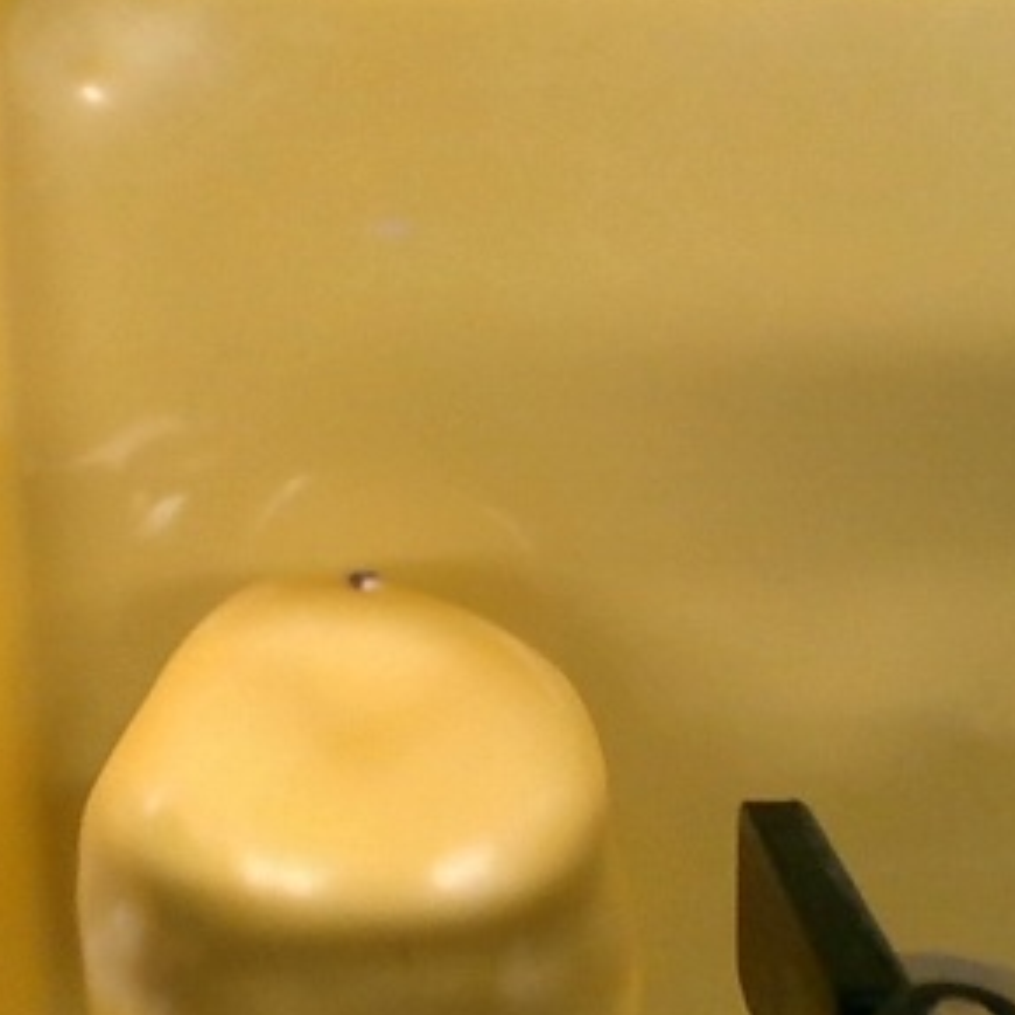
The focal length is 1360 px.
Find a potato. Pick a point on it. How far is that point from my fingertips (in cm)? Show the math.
Where the fingertips would meet: at (349, 895), depth: about 16.4 cm
Potato: at (355, 876), depth: about 14.9 cm
Forward = object depth - fingertip depth = 14.9 - 16.4 = -1.5 cm
Right of the fingertips: about 0.2 cm
Down from the fingertips: about -0.8 cm
Straight-line distance = sqrt(forward^2 + right^2 + down^2) = sqrt((-1.5)^2 + 0.2^2 + (-0.8)^2) = 1.7 cm
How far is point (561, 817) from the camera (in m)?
0.157
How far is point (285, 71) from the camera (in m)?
0.182
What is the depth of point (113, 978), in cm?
15.8
